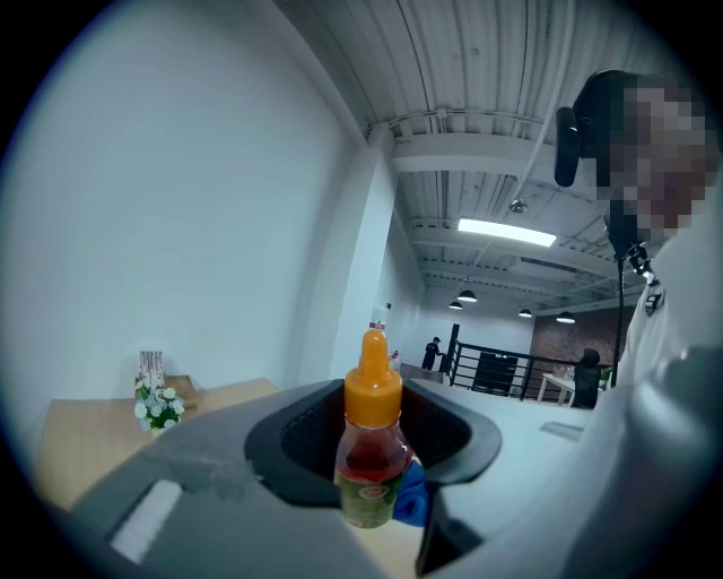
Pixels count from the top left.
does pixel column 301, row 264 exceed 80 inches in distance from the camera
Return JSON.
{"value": false}
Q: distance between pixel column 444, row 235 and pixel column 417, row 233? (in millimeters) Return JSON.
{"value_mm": 531}
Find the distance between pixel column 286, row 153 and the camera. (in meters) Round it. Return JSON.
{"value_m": 0.75}
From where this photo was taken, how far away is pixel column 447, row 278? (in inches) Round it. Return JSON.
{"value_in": 192}
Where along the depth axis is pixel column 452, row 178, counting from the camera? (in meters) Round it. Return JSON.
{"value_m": 1.84}
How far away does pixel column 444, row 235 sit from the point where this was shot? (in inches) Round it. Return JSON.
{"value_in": 119}
